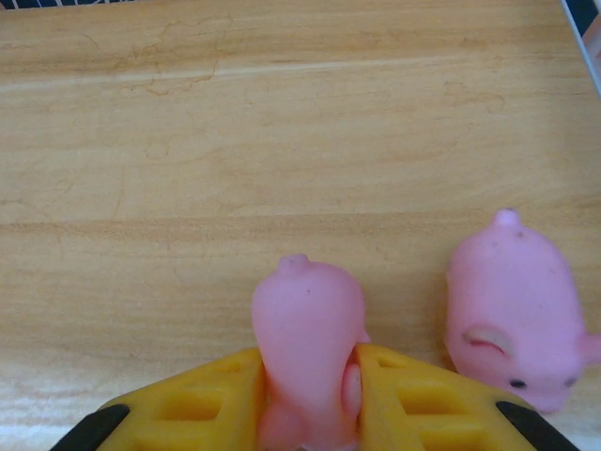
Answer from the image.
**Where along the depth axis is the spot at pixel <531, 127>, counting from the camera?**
13.4 cm

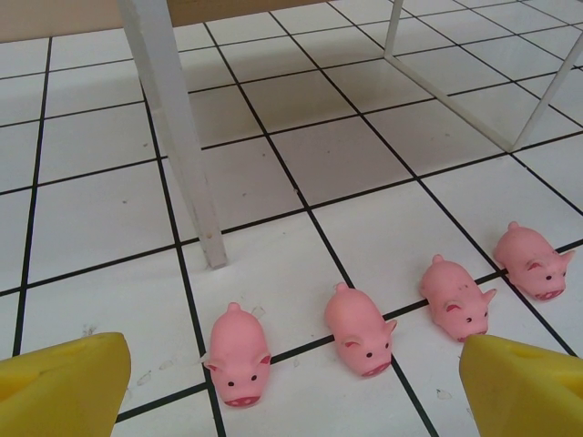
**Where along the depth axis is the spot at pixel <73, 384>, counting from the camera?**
7.1 cm

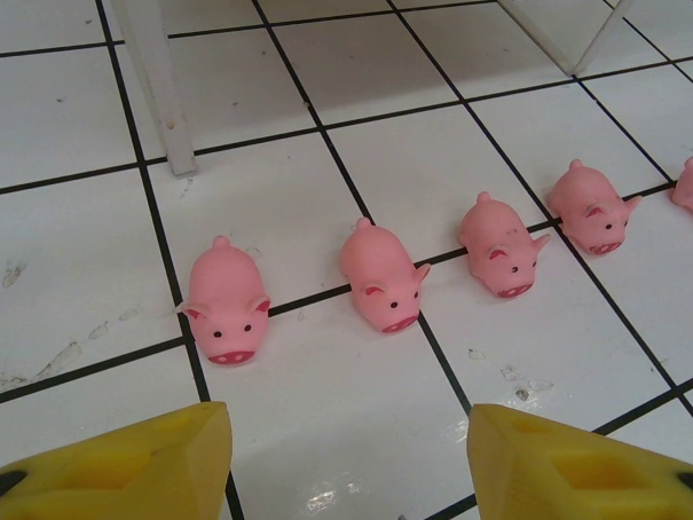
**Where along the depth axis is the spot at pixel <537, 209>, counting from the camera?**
25.6 cm

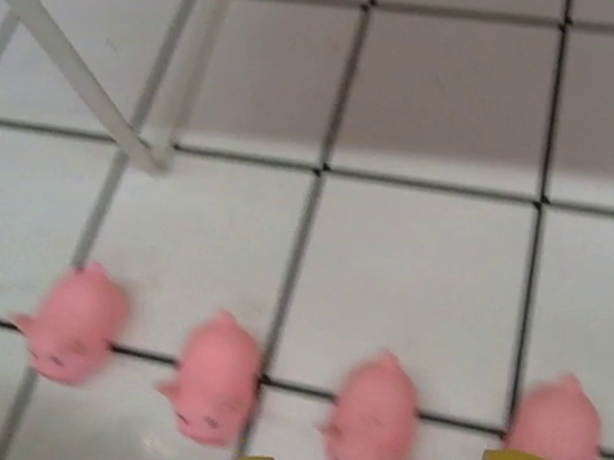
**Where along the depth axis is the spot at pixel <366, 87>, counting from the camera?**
30.2 cm

